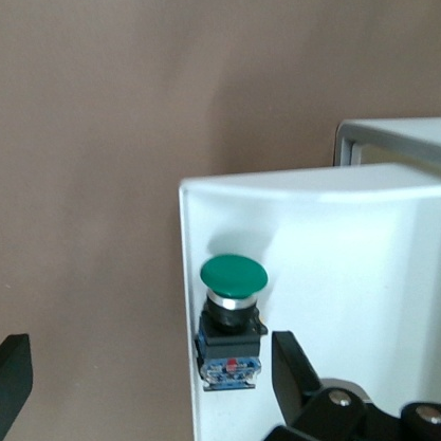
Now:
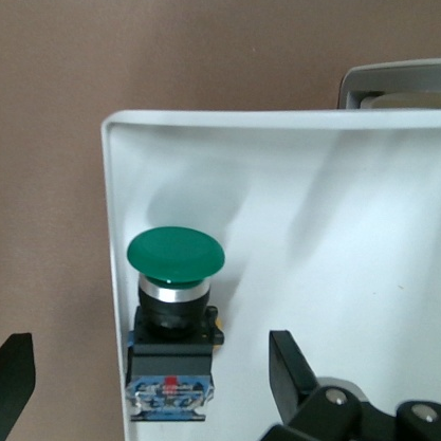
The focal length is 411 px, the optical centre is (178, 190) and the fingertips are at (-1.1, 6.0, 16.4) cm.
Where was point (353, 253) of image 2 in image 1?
[351, 265]
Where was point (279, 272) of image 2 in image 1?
[300, 281]
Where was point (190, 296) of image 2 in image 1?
[245, 304]
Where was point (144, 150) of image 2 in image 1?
[208, 203]
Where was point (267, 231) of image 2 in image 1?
[291, 253]
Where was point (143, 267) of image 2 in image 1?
[211, 284]
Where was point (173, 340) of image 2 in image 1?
[233, 333]
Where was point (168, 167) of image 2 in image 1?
[224, 214]
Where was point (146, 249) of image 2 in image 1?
[213, 272]
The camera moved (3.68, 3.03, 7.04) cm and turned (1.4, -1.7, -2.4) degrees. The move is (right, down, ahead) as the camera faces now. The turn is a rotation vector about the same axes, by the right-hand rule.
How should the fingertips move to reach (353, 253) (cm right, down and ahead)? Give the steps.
Same point in image 1: (351, 265)
Lens distortion: small
Corrected for the turn = (351, 265) rotated by (-1.4, 1.7, 2.4) degrees = (363, 284)
Parallax in y = 284 - 253 = 31 px
Pixels from centre = 284 - 190 = 94 px
Depth = (focal length * move down - pixels from centre * move ahead) / parallax = (411 * 3.03 - 94 * 7.04) / 31 = (1245.33 - 661.76) / 31 = 583.57 / 31 = 18.8 cm
Right of the camera = (x - centre x) * depth / focal length = (353 - 178) * 18.8 / 411 = 8.0 cm
Down from the camera = (y - centre y) * depth / focal length = (253 - 190) * 18.8 / 411 = 2.9 cm
From the fingertips = (right, down, depth) - fingertips = (8.0, 2.9, 18.8) - (-1.1, 6.0, 16.4) = (9.1, -3.1, 2.4) cm
Would closing now pinch that exact spot? no
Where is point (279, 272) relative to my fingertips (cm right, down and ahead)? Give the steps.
Same point in image 1: (300, 281)
Lens distortion: small
Corrected for the turn = (300, 281) rotated by (-1.4, 1.7, 2.4) degrees = (310, 298)
Parallax in x = 310 - 279 = 31 px
Pixels from centre = 310 - 178 = 132 px
Depth = (focal length * move right - pixels from centre * move ahead) / parallax = (411 * 3.68 - 132 * 7.04) / 31 = (1512.48 - 929.28) / 31 = 583.2 / 31 = 18.8 cm
Right of the camera = (x - centre x) * depth / focal length = (279 - 178) * 18.8 / 411 = 4.6 cm
Down from the camera = (y - centre y) * depth / focal length = (272 - 190) * 18.8 / 411 = 3.8 cm
From the fingertips = (right, down, depth) - fingertips = (4.6, 3.8, 18.8) - (-1.1, 6.0, 16.4) = (5.7, -2.2, 2.4) cm
Would closing now pinch that exact spot? no
